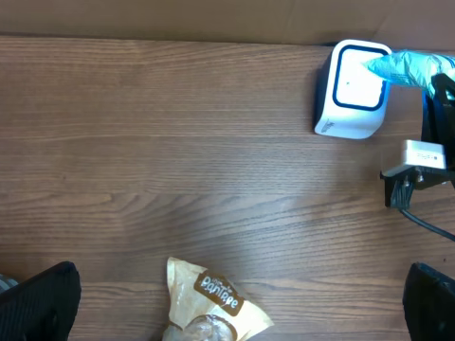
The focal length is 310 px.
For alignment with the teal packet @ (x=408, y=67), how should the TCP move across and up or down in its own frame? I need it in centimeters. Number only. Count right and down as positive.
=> (19.0, -2.7)
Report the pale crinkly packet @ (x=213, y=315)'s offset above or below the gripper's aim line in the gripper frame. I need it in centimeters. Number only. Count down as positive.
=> 25.5
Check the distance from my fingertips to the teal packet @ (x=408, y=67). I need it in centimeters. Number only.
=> 34.5
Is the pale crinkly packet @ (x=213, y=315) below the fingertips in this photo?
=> yes
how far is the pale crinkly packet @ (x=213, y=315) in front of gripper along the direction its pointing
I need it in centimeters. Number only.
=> 19.2
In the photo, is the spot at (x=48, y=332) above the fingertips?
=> no
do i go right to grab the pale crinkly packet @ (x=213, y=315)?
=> no
